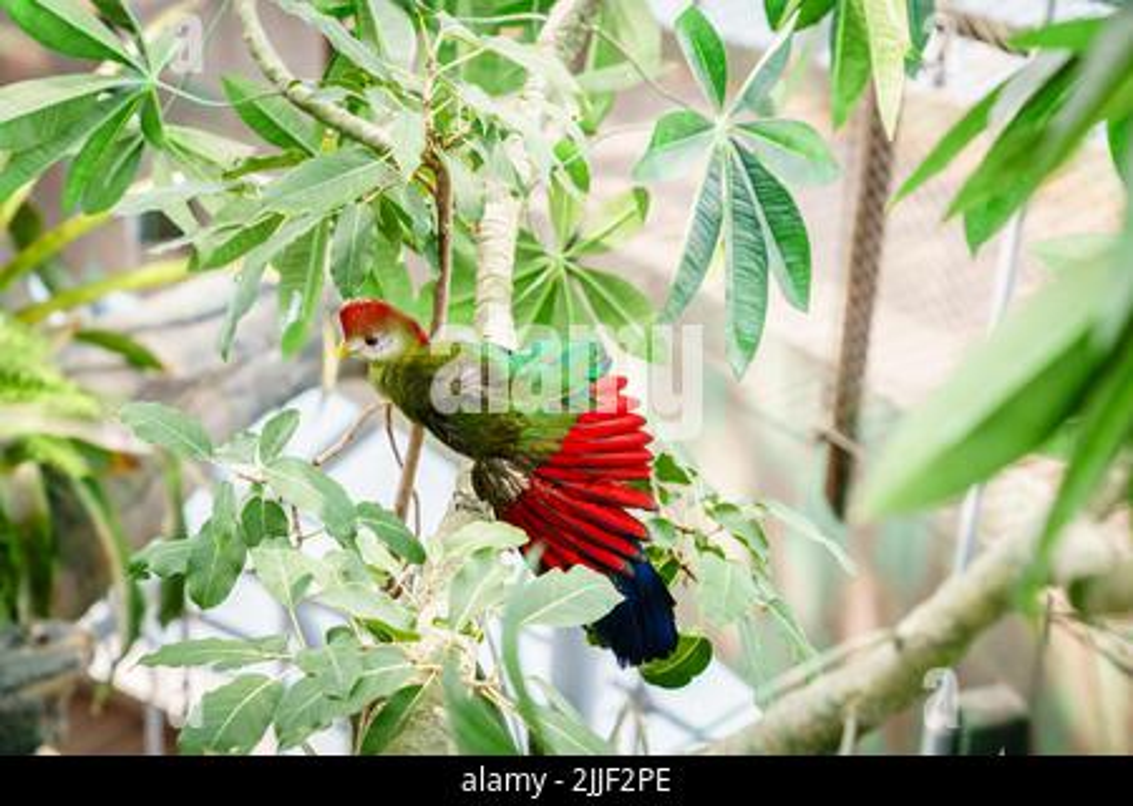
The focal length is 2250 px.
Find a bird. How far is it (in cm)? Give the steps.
Pixel: (537, 452)
Edges: (366, 298), (678, 638)
Span in the image = √((678 - 366)² + (638 - 298)²) = 461 px
Physical span ≈ 35.6 cm
Depth = focal length × physical span / span in the image = 2250 × 35.6 / 461 = 173.8 cm
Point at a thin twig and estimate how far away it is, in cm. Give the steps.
Pixel: (439, 285)
Edges: (419, 517), (434, 54)
Span in the image = √((434 - 419)² + (517 - 54)²) = 463 px
Physical span ≈ 35.1 cm
Depth = focal length × physical span / span in the image = 2250 × 35.1 / 463 = 170.6 cm
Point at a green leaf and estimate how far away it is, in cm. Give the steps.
Pixel: (995, 399)
Edges: (872, 515), (1109, 275)
Span in the image = √((1109 - 872)² + (515 - 275)²) = 337 px
Physical span ≈ 15.7 cm
Depth = focal length × physical span / span in the image = 2250 × 15.7 / 337 = 104.8 cm
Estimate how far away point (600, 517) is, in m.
1.719
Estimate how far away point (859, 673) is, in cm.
131.4
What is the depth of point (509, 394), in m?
1.715
